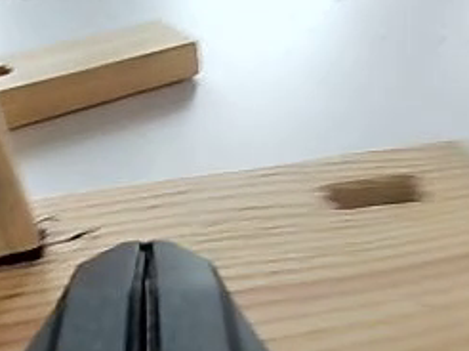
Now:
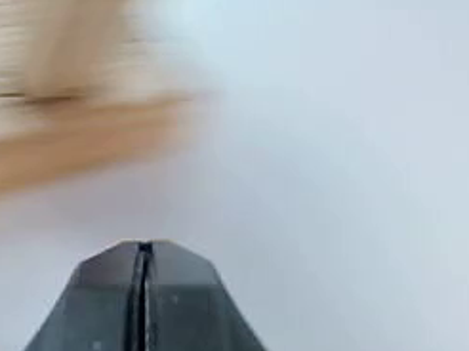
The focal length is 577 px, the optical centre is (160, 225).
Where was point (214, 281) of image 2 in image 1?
on the gripper
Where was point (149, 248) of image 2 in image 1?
on the gripper
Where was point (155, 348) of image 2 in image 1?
on the gripper
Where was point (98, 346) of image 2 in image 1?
on the gripper
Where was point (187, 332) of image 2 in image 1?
on the gripper
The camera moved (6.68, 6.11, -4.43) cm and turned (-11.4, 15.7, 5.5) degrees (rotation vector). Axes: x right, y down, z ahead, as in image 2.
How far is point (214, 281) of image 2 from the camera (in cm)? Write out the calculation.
Same point in image 1: it moves with the camera, so can't triangulate
Estimated depth ≈ 7.6 cm
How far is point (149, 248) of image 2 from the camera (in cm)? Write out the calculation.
Same point in image 1: it moves with the camera, so can't triangulate
Estimated depth ≈ 9.0 cm
